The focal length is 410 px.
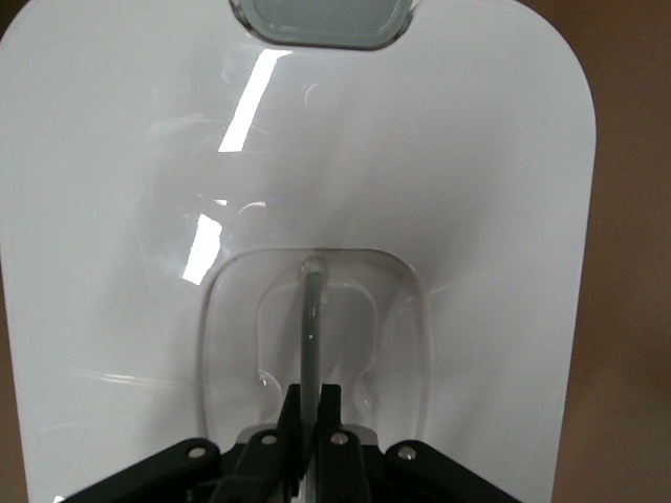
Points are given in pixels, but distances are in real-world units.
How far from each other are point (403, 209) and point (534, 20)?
0.309 ft

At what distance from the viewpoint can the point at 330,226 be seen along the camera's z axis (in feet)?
0.591

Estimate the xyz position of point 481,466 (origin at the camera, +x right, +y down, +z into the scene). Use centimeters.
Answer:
(7.8, 11.5, 22.0)

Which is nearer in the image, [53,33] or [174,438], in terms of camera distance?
[53,33]

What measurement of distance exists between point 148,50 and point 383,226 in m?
0.115

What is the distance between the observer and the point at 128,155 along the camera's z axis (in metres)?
0.162

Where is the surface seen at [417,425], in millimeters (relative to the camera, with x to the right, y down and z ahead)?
(40, 85, 203)

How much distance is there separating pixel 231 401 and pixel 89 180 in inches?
4.46

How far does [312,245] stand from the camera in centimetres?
18.2

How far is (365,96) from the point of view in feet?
0.544

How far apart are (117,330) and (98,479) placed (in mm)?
76

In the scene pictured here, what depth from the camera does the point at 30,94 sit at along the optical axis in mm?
145

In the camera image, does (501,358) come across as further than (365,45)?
Yes

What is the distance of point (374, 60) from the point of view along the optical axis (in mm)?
163

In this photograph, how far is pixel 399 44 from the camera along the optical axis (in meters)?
0.164

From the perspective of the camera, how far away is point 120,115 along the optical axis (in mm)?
156

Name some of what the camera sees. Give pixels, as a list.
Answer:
- clear handle rib (310,326)
